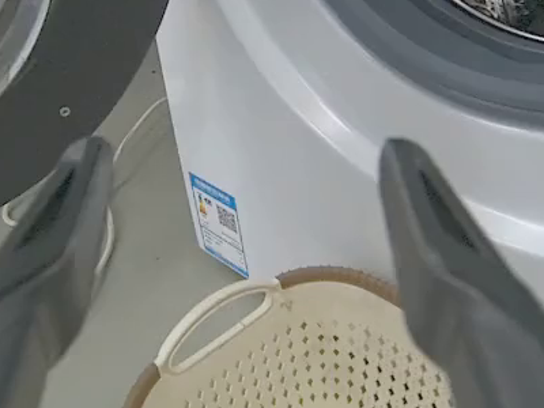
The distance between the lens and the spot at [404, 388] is 56.4 cm.
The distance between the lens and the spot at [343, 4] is 45.1 cm.
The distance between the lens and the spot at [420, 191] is 9.6 cm.
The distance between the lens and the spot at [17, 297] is 8.0 cm.
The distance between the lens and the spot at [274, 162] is 56.9 cm.
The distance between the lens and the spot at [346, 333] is 57.5 cm.
